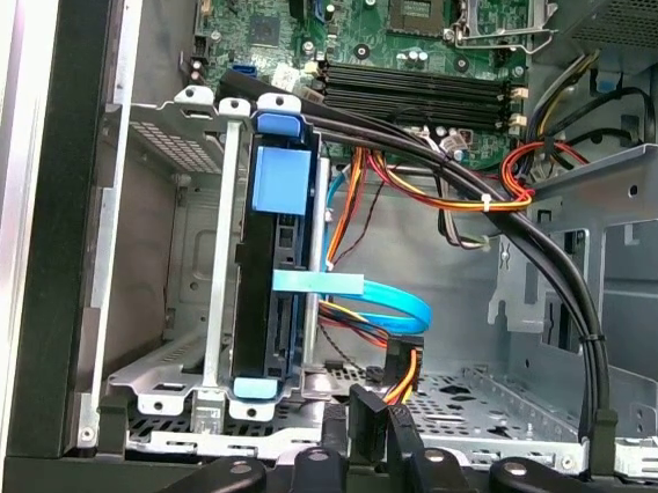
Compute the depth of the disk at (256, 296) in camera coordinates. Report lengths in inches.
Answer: 7.4 inches
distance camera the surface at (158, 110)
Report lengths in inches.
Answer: 7.4 inches
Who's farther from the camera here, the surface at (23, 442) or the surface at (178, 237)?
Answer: The surface at (178, 237)
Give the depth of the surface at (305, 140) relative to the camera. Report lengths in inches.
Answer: 7.6 inches
